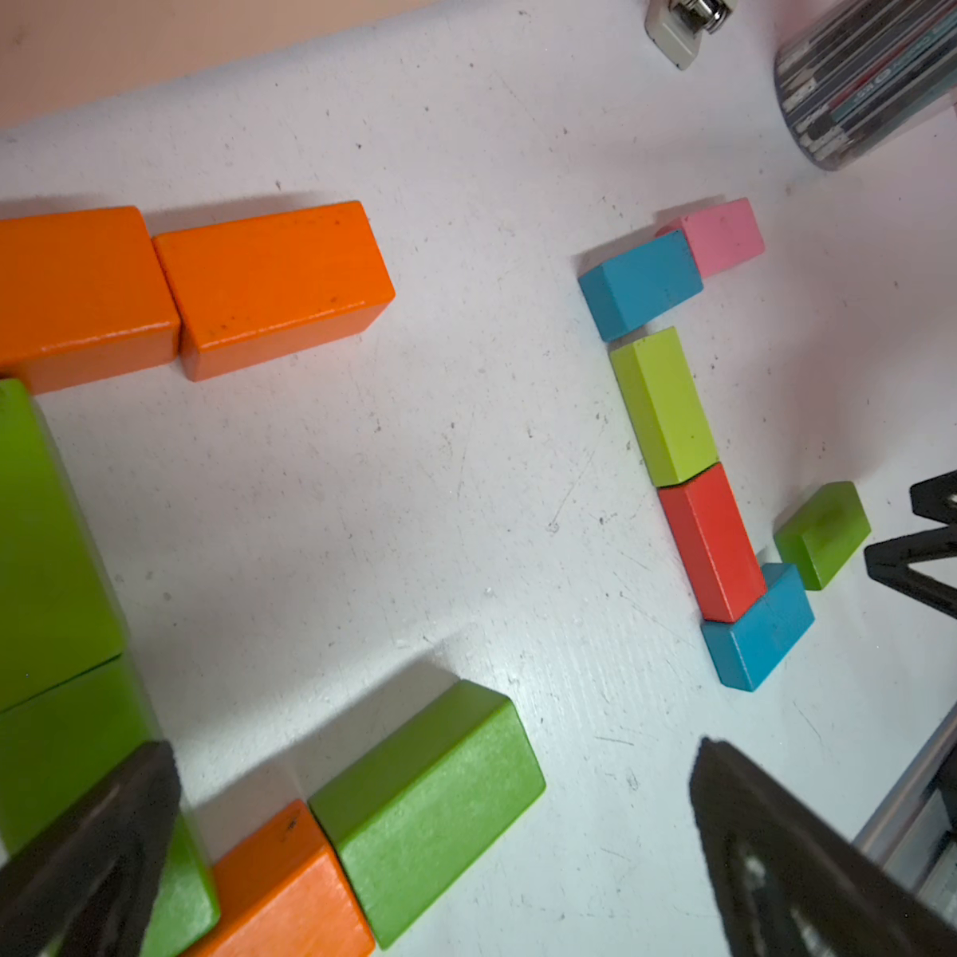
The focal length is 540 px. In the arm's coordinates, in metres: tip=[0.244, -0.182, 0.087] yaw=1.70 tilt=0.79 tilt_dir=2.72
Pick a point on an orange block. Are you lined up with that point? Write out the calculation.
Orange block: pixel (36, 301)
Going straight down, the gripper lands at: (314, 696)
Gap right in the image ≈ -0.072 m
Gap up in the image ≈ 0.087 m
Image right, in the arm's axes = (cos(yaw), sin(yaw)) = (cos(1.70), sin(1.70)) = (-0.129, 0.992)
Image up, in the arm's axes = (-sin(yaw), cos(yaw)) = (-0.992, -0.129)
Move = gap right × image right + gap up × image up = -0.072 × (-0.129, 0.992) + 0.087 × (-0.992, -0.129) = (-0.077, -0.083) m
New position = tip + move = (0.244, -0.182) + (-0.077, -0.083) = (0.167, -0.265) m
Distance to move = √((-0.077)² + (-0.083)²) = 0.113 m
Lined up (within 0.02 m)? 0.113 ≥ 0.02, so no
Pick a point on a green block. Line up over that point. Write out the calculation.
Green block: pixel (413, 812)
Going straight down, the gripper lands at: (314, 696)
Gap right in the image ≈ 0.019 m
Gap up in the image ≈ -0.024 m
Image right, in the arm's axes = (cos(yaw), sin(yaw)) = (cos(1.70), sin(1.70)) = (-0.129, 0.992)
Image up, in the arm's axes = (-sin(yaw), cos(yaw)) = (-0.992, -0.129)
Move = gap right × image right + gap up × image up = 0.019 × (-0.129, 0.992) + (-0.024) × (-0.992, -0.129) = (0.021, 0.022) m
New position = tip + move = (0.244, -0.182) + (0.021, 0.022) = (0.265, -0.160) m
Distance to move = √(0.021² + 0.022²) = 0.030 m
Already lined up (within 0.02 m)? 0.030 ≥ 0.02, so no
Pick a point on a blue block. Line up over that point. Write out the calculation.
Blue block: pixel (642, 281)
Going straight down, the gripper lands at: (314, 696)
Gap right in the image ≈ 0.130 m
Gap up in the image ≈ 0.147 m
Image right, in the arm's axes = (cos(yaw), sin(yaw)) = (cos(1.70), sin(1.70)) = (-0.129, 0.992)
Image up, in the arm's axes = (-sin(yaw), cos(yaw)) = (-0.992, -0.129)
Move = gap right × image right + gap up × image up = 0.130 × (-0.129, 0.992) + 0.147 × (-0.992, -0.129) = (-0.163, 0.110) m
New position = tip + move = (0.244, -0.182) + (-0.163, 0.110) = (0.081, -0.072) m
Distance to move = √((-0.163)² + 0.110²) = 0.197 m
Already lined up (within 0.02 m)? 0.197 ≥ 0.02, so no
